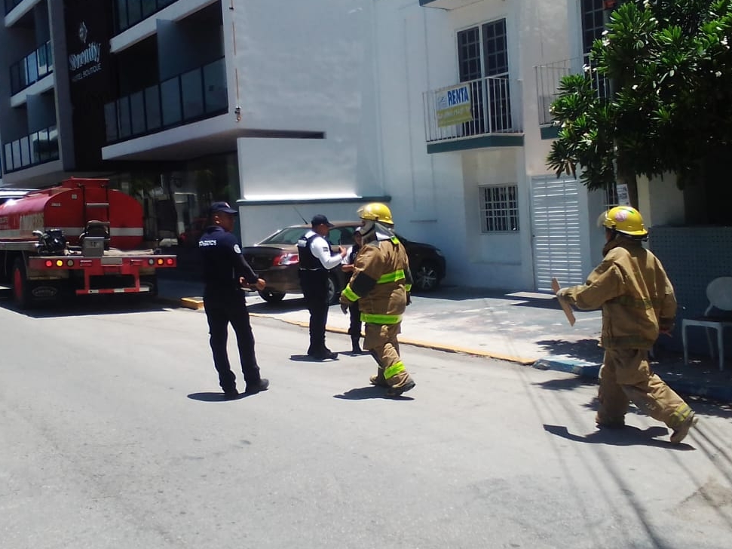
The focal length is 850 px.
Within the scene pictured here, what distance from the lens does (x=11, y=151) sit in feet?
102

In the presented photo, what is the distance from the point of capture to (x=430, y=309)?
14.3 meters

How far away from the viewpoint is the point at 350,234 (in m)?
16.0

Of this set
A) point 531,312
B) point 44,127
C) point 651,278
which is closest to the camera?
point 651,278

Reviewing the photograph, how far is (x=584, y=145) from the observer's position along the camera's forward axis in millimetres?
8598

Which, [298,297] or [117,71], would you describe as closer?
[298,297]

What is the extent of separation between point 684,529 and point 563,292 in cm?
209

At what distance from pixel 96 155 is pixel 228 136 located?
302 inches

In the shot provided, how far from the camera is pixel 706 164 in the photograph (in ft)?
31.8

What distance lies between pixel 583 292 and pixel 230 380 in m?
3.51

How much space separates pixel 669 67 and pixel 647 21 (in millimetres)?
638

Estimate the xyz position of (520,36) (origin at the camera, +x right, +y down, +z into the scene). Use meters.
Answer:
(2.79, -4.29, 15.28)

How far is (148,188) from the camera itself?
24.6 metres

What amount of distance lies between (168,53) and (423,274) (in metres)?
8.95

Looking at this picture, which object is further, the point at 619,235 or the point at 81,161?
the point at 81,161

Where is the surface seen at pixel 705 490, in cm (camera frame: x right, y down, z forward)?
(205, 130, 513)

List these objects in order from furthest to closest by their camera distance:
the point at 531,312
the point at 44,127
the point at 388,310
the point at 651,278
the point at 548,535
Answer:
the point at 44,127, the point at 531,312, the point at 388,310, the point at 651,278, the point at 548,535

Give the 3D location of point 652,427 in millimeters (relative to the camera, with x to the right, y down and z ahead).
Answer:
(2225, 1186, 6593)

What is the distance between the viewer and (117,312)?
1588 centimetres

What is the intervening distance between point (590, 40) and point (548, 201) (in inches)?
112

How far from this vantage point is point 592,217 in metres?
14.5

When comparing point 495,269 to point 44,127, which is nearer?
point 495,269

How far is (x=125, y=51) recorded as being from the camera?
2362 cm
